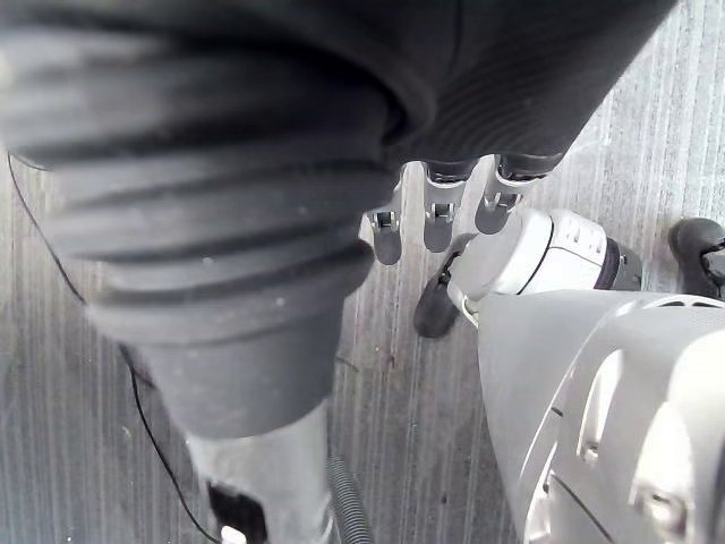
So how far away from us is the grey floor at column 680, row 113 in this picture? 0.505 m.
So how far away from us is the spot at column 528, row 202 in this picture? 0.555 m.
So how far away from us is the spot at column 636, row 47 in this picture? 0.064 m.
So how far away from us is the spot at column 708, row 377 in this picture? 0.097 m.
So how far away from us is the spot at column 664, row 190 in this picture? 0.527 m.
